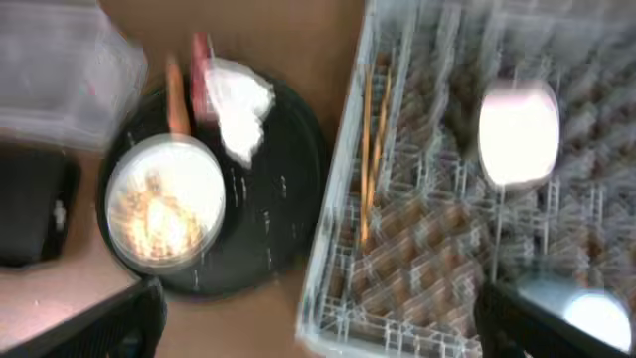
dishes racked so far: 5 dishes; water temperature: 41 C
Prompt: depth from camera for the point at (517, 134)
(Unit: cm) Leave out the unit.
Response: 34.9

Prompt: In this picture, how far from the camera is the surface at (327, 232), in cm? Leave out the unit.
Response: 36.9

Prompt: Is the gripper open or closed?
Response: It is open.

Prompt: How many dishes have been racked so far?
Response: So far, 5 dishes have been racked.

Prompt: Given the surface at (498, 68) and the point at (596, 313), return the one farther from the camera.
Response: surface at (498, 68)

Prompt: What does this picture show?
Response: A blurry view from above shows a dark round plate holding a white round dish with something orange in it and a few other items, next to a pale wire rack with chopsticks-like sticks and white objects in it.

